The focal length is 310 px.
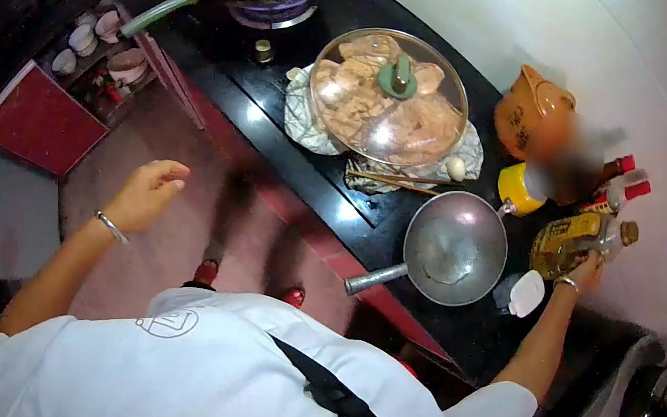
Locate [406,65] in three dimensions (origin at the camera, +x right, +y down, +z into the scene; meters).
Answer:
(0.139, -0.265, 0.527)

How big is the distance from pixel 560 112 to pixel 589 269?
1.052 ft

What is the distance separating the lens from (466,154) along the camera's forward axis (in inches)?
24.91

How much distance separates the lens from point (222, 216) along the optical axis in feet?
4.178

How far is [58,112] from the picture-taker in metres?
1.020

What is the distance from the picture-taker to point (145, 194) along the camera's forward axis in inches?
12.00

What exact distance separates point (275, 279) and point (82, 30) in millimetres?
1436

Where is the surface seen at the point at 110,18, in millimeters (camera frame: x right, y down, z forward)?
(-954, -833, 907)

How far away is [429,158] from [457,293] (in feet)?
0.896

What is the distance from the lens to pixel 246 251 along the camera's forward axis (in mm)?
1308

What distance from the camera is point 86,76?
1.049 metres

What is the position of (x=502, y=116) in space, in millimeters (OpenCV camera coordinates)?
(381, -204, 607)

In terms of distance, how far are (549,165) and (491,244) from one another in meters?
0.233

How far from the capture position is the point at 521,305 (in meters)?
0.514

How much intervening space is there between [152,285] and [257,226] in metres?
0.591

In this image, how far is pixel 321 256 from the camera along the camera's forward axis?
1.272 m

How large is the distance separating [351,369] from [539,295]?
495 mm

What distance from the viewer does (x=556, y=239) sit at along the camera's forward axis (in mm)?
550
